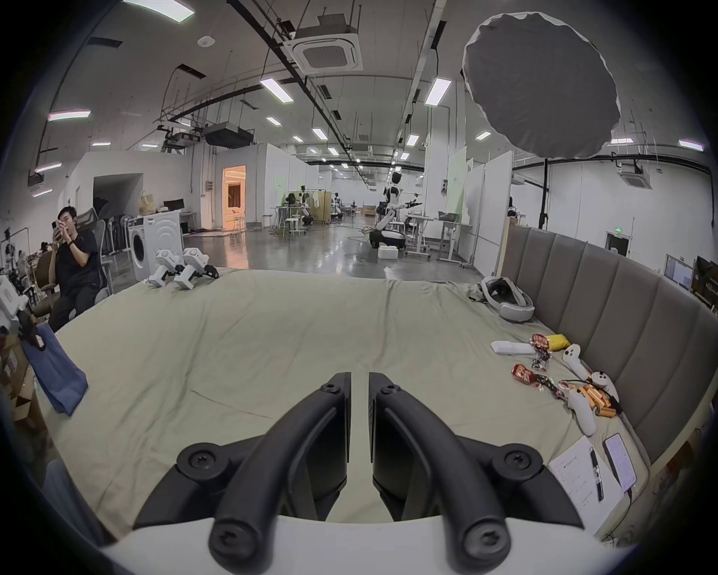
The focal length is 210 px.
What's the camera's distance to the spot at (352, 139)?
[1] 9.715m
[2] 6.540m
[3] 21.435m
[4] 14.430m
2
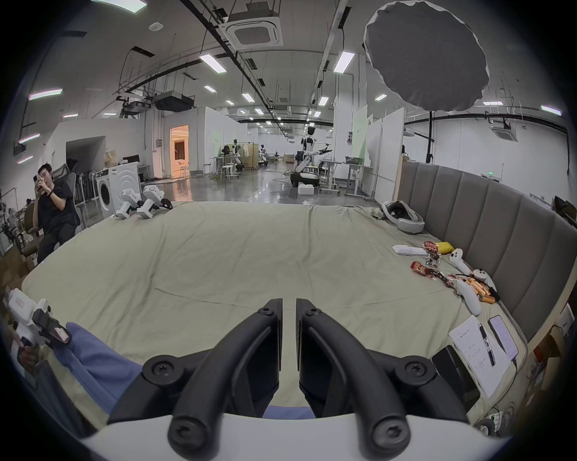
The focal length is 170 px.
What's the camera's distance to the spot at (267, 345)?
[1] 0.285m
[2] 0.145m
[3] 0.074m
3
